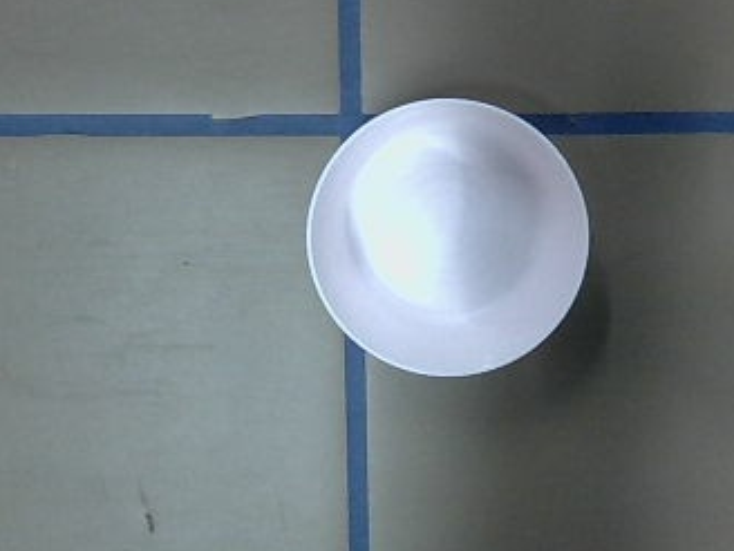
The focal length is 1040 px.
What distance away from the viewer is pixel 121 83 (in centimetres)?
47.7

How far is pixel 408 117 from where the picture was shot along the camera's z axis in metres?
0.44

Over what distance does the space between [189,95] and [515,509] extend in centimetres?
25.0

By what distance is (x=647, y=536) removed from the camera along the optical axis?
50.4 centimetres

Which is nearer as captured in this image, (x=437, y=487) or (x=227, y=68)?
(x=227, y=68)

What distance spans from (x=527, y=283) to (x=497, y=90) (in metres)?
0.09

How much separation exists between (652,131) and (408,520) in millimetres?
220

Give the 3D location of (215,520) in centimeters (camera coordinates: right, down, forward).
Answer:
(-7.3, 11.9, 51.7)

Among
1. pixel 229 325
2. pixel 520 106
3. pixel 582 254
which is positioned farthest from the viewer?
pixel 229 325

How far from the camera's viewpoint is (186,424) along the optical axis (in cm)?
50.8

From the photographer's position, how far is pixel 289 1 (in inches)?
18.27

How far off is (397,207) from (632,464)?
169 millimetres

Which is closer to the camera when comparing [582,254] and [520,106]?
[582,254]

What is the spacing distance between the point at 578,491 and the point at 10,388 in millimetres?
277

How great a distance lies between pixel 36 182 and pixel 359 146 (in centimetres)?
15.6

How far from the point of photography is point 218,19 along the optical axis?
18.42 inches

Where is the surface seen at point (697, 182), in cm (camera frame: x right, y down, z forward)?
(15.2, -4.3, 46.8)

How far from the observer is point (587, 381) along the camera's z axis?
0.49m

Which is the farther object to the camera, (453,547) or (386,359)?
(453,547)

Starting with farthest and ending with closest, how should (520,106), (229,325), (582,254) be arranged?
(229,325)
(520,106)
(582,254)

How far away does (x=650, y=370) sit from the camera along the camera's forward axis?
0.49 meters

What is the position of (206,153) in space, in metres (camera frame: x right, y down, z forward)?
(-0.073, -0.056, 0.481)

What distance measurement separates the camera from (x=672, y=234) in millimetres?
473
